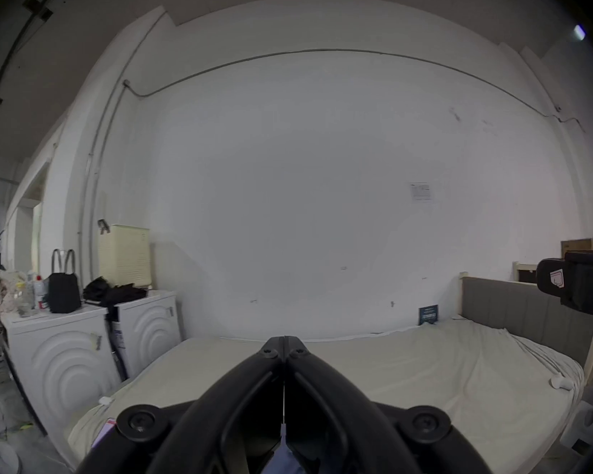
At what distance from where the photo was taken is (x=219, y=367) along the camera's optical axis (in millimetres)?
841

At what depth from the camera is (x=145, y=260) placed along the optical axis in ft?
4.288

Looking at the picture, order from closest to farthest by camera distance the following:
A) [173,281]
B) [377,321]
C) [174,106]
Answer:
[377,321] → [173,281] → [174,106]

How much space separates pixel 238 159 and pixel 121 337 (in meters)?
1.482

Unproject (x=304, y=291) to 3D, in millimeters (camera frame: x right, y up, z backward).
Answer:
(55, -376, -1376)

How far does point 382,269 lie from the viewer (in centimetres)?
135.5

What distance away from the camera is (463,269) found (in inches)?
50.98

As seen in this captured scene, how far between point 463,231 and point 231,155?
79.17 inches

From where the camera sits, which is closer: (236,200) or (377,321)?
(377,321)

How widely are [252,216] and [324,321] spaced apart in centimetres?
91.5

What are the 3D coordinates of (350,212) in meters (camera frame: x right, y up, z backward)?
(0.386, 0.179, -1.415)

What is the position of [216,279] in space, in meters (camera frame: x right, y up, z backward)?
(-0.598, -0.320, -1.433)

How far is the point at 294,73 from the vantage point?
1.584 metres

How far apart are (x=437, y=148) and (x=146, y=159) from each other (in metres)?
2.753

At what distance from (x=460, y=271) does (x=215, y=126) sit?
2.409 m

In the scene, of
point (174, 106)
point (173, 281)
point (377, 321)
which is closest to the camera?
point (377, 321)

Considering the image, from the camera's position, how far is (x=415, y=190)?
1.400m

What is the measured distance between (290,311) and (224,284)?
52.8 centimetres

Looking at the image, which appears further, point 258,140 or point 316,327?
point 258,140

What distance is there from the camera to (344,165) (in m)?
1.454

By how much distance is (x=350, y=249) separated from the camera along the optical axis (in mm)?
1387

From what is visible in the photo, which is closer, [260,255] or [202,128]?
[260,255]

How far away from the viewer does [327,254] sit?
1.394 meters
